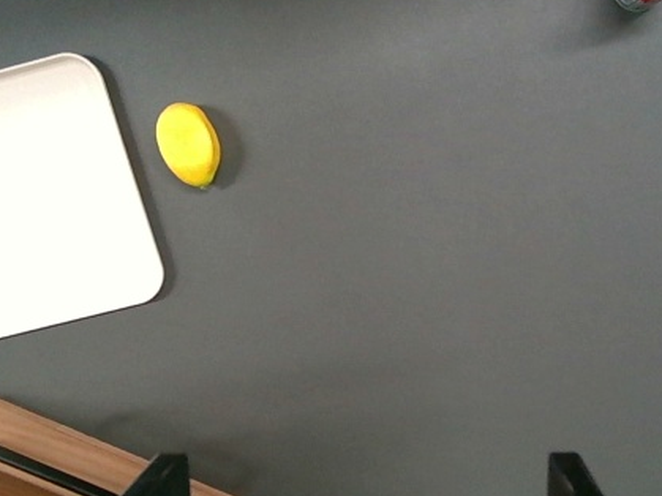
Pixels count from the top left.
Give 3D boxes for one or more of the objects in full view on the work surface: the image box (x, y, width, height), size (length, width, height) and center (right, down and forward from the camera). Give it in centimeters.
- yellow lemon: [156, 103, 65, 85], [8.0, 5.2, 4.4], [-13.8, -10.4, 63.4] cm

